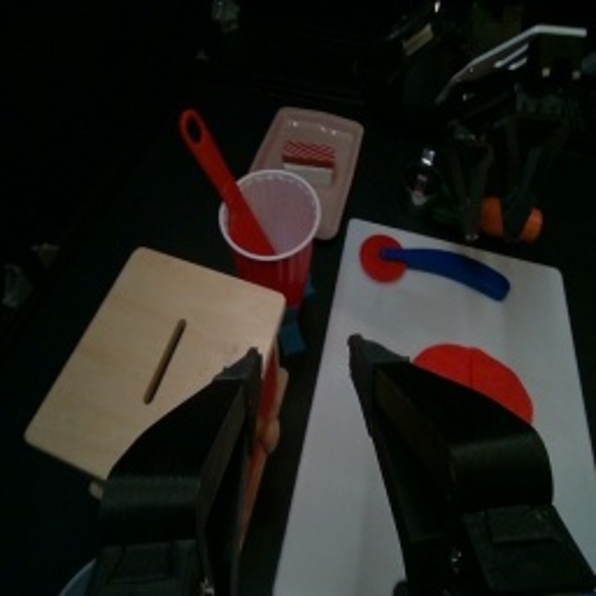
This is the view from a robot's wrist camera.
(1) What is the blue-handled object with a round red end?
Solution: A toy pizza cutter
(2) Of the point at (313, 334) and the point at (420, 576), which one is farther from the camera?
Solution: The point at (313, 334) lies farther out.
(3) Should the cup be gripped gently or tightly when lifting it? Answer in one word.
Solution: Gently
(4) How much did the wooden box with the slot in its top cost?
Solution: I can't tell the price of the wooden box from a photo.
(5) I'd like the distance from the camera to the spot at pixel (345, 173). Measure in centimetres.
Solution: 62.4 centimetres or so.
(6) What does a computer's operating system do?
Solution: It manages the computer's hardware and lets other programs run on it.
